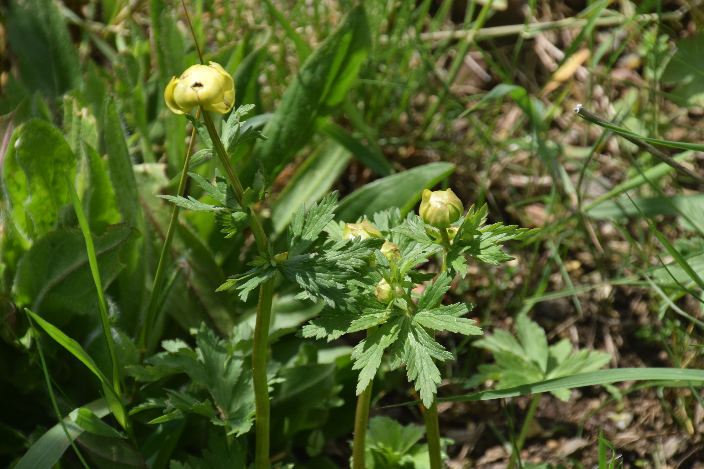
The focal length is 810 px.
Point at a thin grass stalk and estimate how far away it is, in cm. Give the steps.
Location: (101, 301)
Edge pixels: (67, 173), (135, 445)
Size in the image = sqrt((135 - 67)^2 + (445 - 173)^2) = 280 px
True size: about 12.3 cm
Depth = focal length * true size / size in the image = 810 * 12.3 / 280 = 35.6 cm
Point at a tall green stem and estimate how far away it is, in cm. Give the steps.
Location: (165, 256)
Edge pixels: (135, 383), (198, 107)
Size in the image = sqrt((198 - 135)^2 + (383 - 107)^2) = 283 px
True size: about 13.5 cm
Depth = focal length * true size / size in the image = 810 * 13.5 / 283 = 38.6 cm
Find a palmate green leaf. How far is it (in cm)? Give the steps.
Location: (533, 358)
Edge pixels: (473, 344), (607, 362)
Size in the image = sqrt((607 - 473)^2 + (362 - 344)^2) = 135 px
True size: about 7.2 cm
Depth = focal length * true size / size in the image = 810 * 7.2 / 135 = 43.2 cm
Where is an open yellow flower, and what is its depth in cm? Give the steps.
Location: (201, 89)
Edge pixels: (164, 94), (234, 86)
Size in the image = sqrt((234 - 164)^2 + (94 - 86)^2) = 70 px
True size: about 2.6 cm
Depth = focal length * true size / size in the image = 810 * 2.6 / 70 = 30.1 cm
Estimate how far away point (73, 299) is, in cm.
41.9
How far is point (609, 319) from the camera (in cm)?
53.5
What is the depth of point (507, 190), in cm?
61.0
